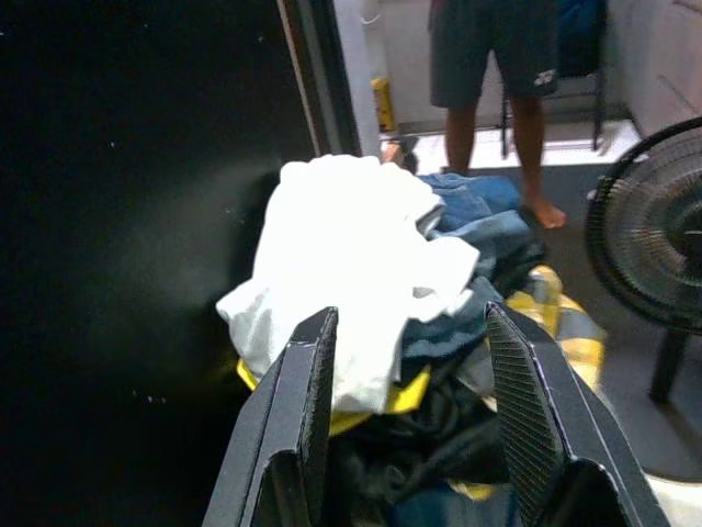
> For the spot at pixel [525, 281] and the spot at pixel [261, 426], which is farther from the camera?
Farther: the spot at pixel [525, 281]
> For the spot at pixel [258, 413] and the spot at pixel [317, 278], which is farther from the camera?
Farther: the spot at pixel [317, 278]
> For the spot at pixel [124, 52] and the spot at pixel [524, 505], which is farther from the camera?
Farther: the spot at pixel [124, 52]
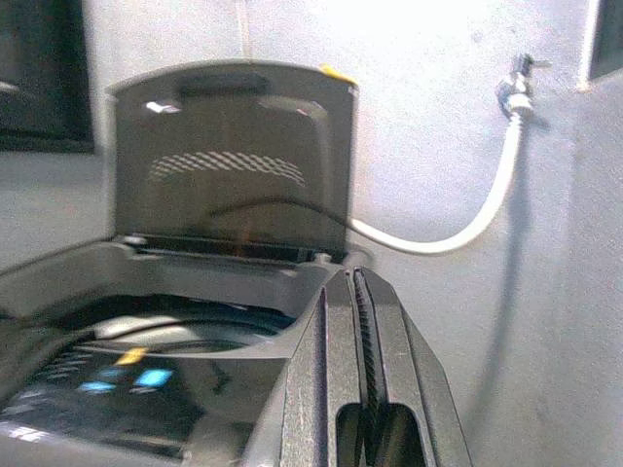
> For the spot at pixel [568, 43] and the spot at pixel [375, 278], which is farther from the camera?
Farther: the spot at pixel [568, 43]
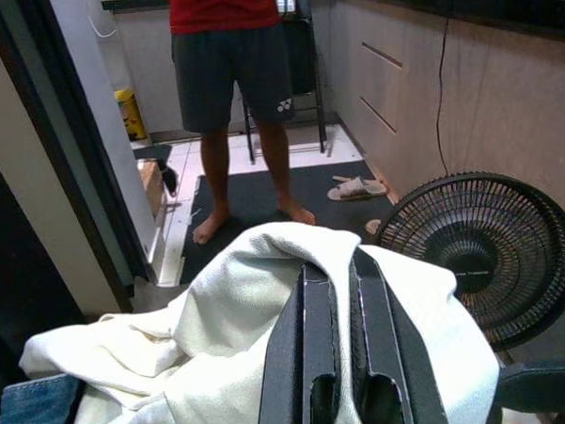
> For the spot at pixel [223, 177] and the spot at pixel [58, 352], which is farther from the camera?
Farther: the spot at pixel [223, 177]
